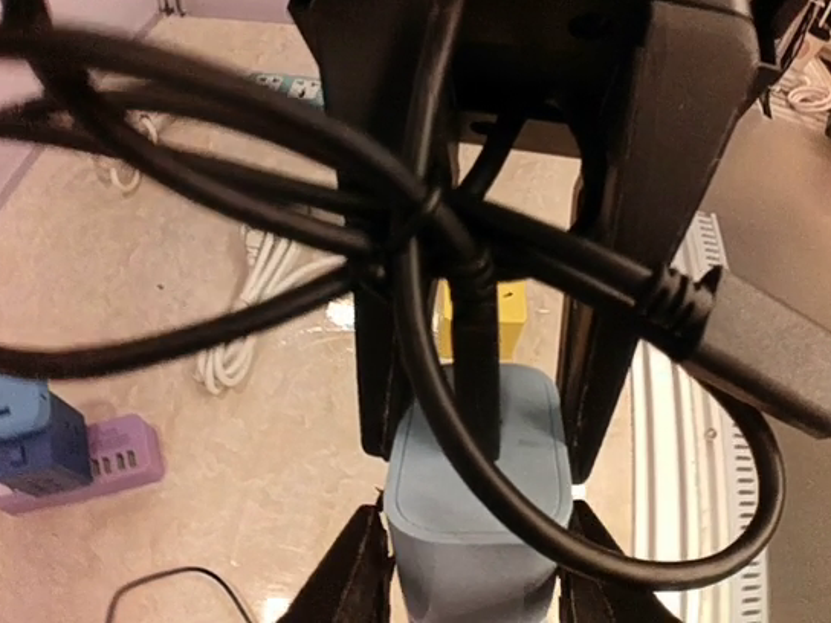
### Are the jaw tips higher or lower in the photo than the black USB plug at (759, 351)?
lower

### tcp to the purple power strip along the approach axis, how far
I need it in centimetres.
17.0 centimetres

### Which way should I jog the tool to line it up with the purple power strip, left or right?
left

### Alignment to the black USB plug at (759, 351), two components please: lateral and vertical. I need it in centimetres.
right 4.2 centimetres, up 4.4 centimetres

